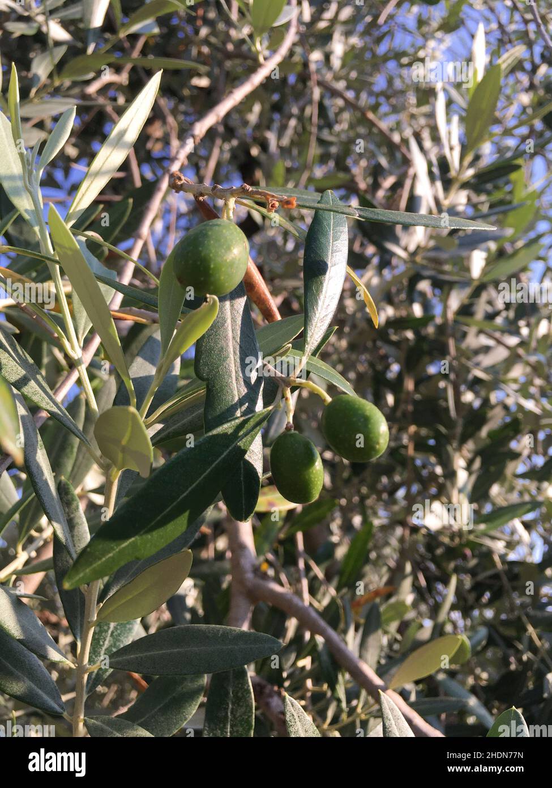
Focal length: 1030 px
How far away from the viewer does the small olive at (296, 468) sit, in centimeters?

It's roughly 25.7 cm from the lens.

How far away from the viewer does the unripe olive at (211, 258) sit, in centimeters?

It's roughly 23.6 cm from the lens.

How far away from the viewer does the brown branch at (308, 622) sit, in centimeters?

It's roughly 39.0 cm from the lens.

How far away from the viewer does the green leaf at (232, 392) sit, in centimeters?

It's roughly 24.7 cm from the lens.

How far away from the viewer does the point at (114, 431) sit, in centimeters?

It's roughly 23.0 cm from the lens.

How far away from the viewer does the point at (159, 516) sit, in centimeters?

It's roughly 23.0 cm from the lens.

